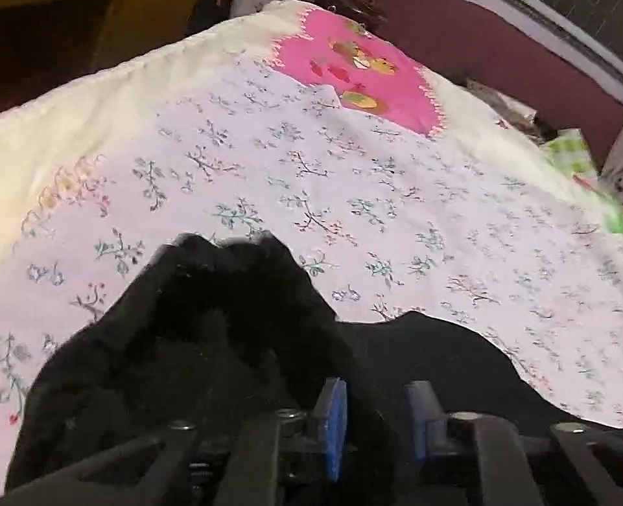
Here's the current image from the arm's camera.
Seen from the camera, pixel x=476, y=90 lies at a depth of 1891 millimetres.
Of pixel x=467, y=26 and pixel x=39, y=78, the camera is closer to pixel x=39, y=78.
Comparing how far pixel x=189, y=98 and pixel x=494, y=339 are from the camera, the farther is pixel x=189, y=98.
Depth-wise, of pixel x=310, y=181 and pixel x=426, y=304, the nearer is pixel x=426, y=304.
